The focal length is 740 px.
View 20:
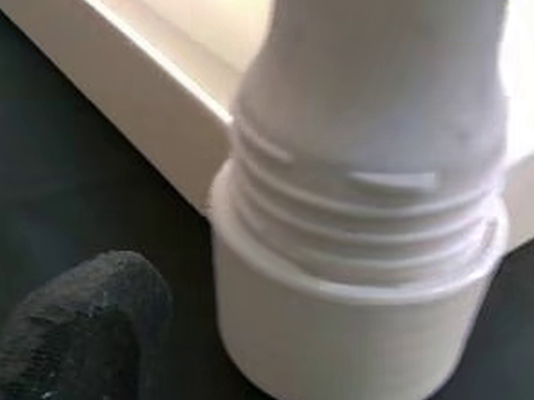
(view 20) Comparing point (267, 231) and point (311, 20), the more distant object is point (267, 231).
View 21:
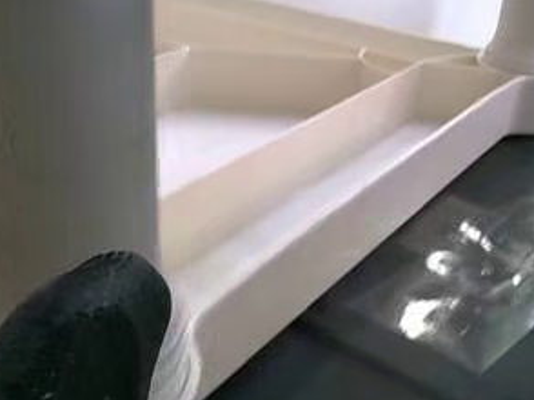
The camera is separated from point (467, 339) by 290 mm.
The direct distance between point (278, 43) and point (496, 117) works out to 154 mm.
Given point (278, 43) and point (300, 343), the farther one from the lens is point (278, 43).
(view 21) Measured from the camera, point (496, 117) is 440 mm away.
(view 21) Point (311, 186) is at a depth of 395 mm.
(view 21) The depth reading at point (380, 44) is 493 mm.
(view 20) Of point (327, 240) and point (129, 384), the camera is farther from point (327, 240).
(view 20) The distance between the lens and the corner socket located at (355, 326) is 120 mm.
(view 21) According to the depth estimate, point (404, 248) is 348 mm from the camera.
